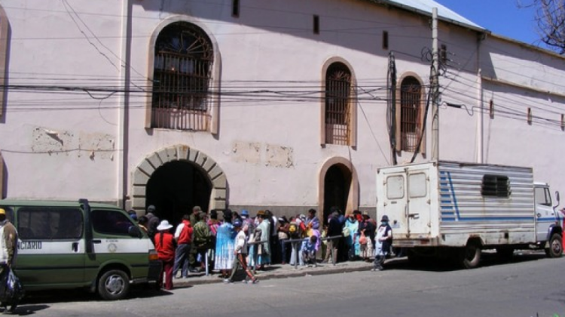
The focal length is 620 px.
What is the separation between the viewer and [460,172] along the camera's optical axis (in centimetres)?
1625

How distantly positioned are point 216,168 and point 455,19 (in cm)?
1281

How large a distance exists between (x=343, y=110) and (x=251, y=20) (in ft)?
15.0

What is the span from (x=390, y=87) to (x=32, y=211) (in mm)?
14508

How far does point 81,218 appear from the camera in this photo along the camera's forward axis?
1109 cm

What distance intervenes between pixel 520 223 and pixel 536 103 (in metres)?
11.7

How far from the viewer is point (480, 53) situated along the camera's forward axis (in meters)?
25.6

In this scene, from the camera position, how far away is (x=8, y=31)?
49.0 ft

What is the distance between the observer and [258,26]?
18922 millimetres

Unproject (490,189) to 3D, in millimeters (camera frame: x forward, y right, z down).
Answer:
(17031, 5747, 866)

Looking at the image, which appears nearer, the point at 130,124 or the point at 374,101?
the point at 130,124

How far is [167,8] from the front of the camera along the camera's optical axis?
56.5 ft

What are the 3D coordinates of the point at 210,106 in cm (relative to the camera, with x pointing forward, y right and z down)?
(1795, -210, -151)

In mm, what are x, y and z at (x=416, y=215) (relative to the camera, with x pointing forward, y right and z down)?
(16266, 3536, 1504)

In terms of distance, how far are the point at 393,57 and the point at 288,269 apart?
9.65 meters

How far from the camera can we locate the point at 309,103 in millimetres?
20000

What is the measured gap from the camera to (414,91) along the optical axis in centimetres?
2314

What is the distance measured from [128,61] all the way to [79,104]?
1.77 metres

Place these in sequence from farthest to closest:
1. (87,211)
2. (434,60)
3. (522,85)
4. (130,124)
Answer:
(522,85) > (434,60) > (130,124) > (87,211)

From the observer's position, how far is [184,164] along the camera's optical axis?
2012 cm

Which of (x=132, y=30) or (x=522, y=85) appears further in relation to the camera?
(x=522, y=85)

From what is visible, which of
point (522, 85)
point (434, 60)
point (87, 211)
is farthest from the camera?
point (522, 85)

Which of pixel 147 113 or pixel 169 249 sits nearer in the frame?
pixel 169 249
